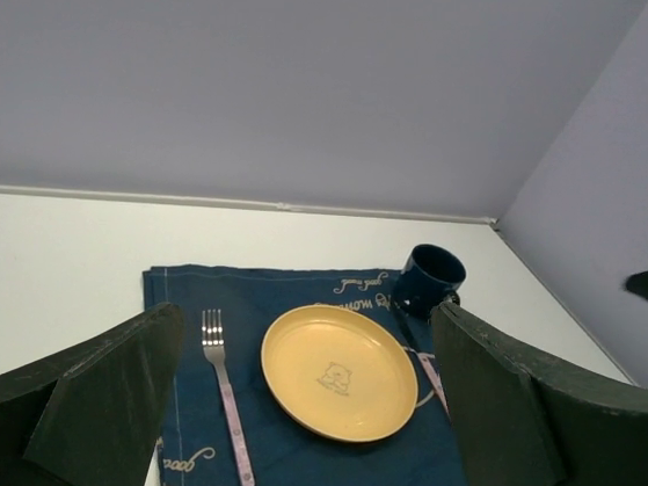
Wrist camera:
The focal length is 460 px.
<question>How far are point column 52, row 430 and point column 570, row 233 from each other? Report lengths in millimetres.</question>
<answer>1008 millimetres</answer>
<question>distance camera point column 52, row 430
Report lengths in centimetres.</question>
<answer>7.9 centimetres</answer>
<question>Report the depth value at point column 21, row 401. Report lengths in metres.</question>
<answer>0.072 metres</answer>
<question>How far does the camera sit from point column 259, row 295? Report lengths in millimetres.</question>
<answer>628 millimetres</answer>
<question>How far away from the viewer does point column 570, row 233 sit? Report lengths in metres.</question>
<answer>0.921 metres</answer>
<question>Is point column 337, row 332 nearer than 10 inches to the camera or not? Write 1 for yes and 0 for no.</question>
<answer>0</answer>
